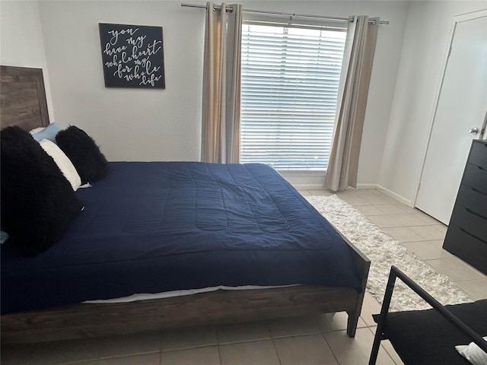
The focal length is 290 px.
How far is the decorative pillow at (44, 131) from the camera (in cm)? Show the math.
Opposite edges: (34, 139), (61, 128)
Physical span ≈ 22.9 cm
Apparent span = √((61 − 34)² + (139 − 128)²) = 29 px
Depth = focal length × physical span / apparent span = 290 × 22.9 / 29 = 229.0 cm
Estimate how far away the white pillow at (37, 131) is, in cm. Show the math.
Opposite edges: (31, 134), (44, 127)
Physical span ≈ 12.7 cm
Apparent span = √((44 − 31)² + (134 − 127)²) = 15 px
Depth = focal length × physical span / apparent span = 290 × 12.7 / 15 = 245.5 cm
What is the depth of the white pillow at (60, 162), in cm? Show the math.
Opposite edges: (44, 138), (80, 186)
Physical span ≈ 41.4 cm
Apparent span = √((80 − 44)² + (186 − 138)²) = 60 px
Depth = focal length × physical span / apparent span = 290 × 41.4 / 60 = 200.1 cm
